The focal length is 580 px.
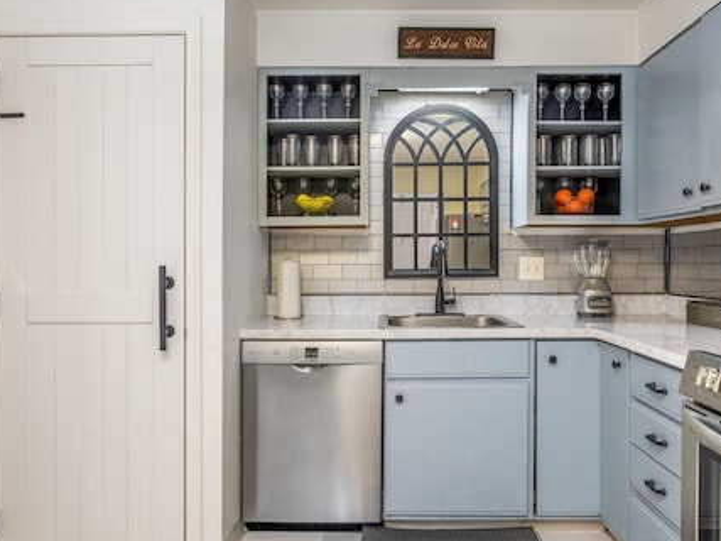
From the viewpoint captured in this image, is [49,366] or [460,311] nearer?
[49,366]

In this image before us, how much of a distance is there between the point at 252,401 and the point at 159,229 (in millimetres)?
818

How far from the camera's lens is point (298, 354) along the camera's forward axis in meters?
2.50

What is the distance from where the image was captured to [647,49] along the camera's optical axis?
2.64 metres

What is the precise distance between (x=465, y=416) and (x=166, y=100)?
1.74 m

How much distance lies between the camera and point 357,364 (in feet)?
8.16

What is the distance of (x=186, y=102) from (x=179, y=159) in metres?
0.22

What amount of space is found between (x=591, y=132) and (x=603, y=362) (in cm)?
120

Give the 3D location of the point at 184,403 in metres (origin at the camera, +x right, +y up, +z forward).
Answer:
(-0.66, -0.50, 2.26)

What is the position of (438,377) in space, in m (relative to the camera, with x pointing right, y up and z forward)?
(0.34, -0.46, 2.48)

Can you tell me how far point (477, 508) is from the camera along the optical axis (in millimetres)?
2492

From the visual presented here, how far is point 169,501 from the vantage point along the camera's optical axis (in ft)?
7.45

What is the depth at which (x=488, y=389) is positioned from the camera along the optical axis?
97.4 inches

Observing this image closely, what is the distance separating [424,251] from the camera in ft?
10.2

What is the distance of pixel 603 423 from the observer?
2423 mm

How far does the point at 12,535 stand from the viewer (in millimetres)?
2303

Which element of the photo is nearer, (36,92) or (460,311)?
(36,92)

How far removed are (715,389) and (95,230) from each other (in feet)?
6.98

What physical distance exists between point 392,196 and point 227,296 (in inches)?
45.1

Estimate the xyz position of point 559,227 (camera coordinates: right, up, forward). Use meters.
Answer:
(0.99, 0.21, 2.82)
